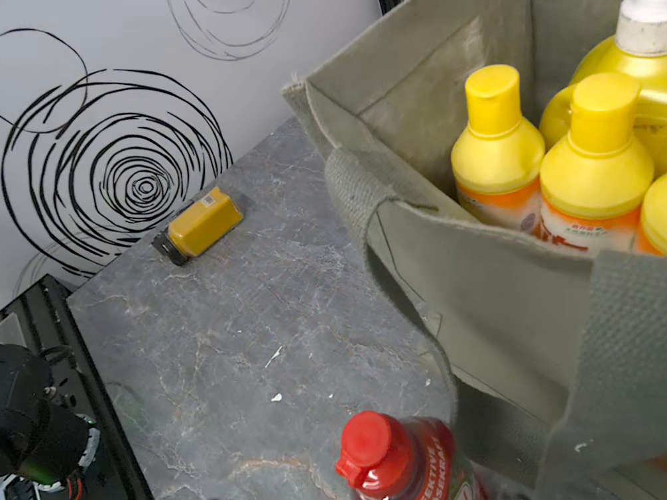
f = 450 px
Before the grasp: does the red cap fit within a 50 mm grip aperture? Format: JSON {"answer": true}
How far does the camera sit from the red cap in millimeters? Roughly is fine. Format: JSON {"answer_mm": 174}
